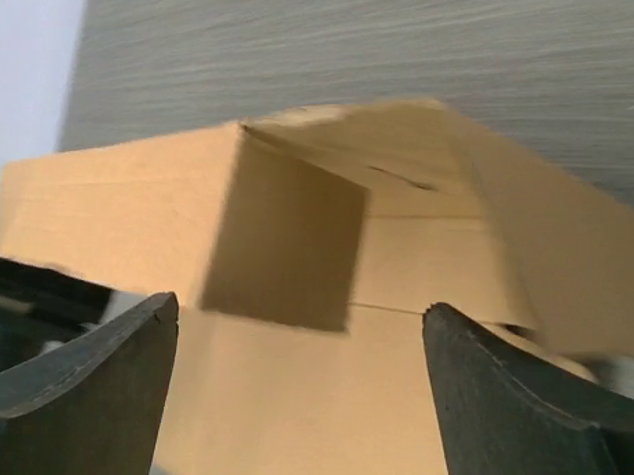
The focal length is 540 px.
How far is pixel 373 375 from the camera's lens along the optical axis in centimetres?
35.5

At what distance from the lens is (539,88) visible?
30.7cm

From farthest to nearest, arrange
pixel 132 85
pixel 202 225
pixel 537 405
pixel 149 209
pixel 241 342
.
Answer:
pixel 132 85 → pixel 241 342 → pixel 149 209 → pixel 202 225 → pixel 537 405

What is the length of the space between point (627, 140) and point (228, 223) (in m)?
0.220

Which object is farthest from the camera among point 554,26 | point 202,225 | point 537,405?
point 554,26

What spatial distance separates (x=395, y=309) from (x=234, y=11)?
1.065 ft

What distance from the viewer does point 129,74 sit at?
618 millimetres

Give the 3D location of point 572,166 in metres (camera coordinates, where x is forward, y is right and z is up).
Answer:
(0.290, 0.137, 0.038)

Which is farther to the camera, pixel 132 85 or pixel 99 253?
pixel 132 85

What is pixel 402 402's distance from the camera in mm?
338

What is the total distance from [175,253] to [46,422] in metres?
0.098

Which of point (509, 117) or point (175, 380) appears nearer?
point (509, 117)

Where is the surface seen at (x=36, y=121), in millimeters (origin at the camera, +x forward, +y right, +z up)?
(763, -402, 166)

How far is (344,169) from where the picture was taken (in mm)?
194

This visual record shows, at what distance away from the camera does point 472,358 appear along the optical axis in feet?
0.355

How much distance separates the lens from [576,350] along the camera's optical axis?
16.7 centimetres

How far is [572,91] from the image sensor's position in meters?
0.295

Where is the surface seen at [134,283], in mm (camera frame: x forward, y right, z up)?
(183, -63, -16)

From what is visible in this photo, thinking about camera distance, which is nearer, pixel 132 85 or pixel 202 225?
pixel 202 225

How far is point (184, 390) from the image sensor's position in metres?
0.481

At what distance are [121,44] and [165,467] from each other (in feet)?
1.570

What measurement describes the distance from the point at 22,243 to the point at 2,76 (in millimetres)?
574

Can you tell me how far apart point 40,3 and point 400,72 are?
619mm
